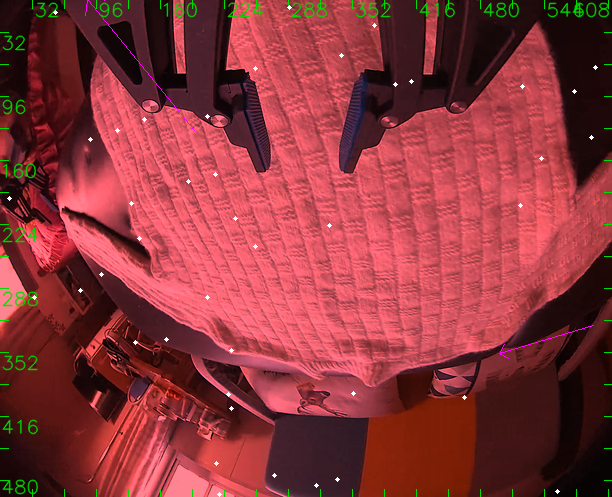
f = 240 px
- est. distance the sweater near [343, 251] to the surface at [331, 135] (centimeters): 9.5
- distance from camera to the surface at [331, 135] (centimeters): 14.2
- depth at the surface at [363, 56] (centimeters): 10.9
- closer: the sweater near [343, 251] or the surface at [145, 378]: sweater near [343, 251]
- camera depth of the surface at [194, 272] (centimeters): 26.2
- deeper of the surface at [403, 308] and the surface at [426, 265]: surface at [403, 308]
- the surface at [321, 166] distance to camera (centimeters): 15.6
